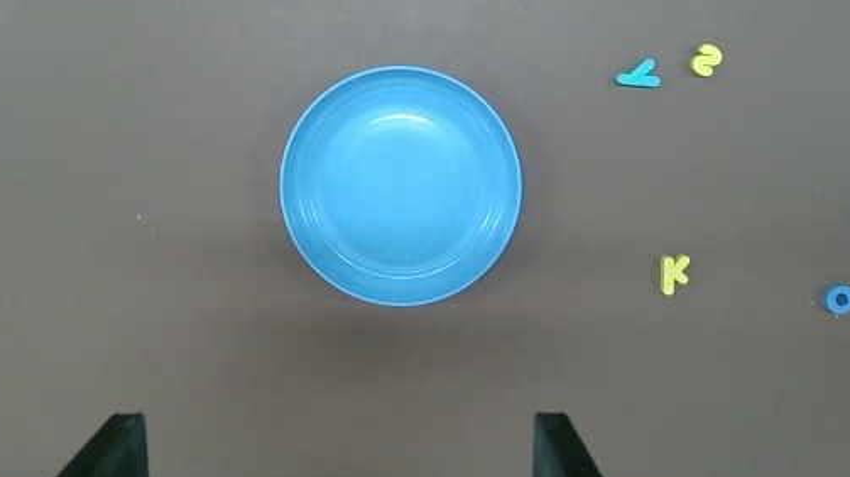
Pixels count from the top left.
Is the tool tip left of the blue plate at (399,164)?
yes
Looking at the wrist camera feed, what's the up/down separation between the blue plate at (399,164) and the gripper's pointing line in m?
up: 0.041
Along the approach axis only, how far from the fingertips to the blue plate at (399,164) in m?
0.391
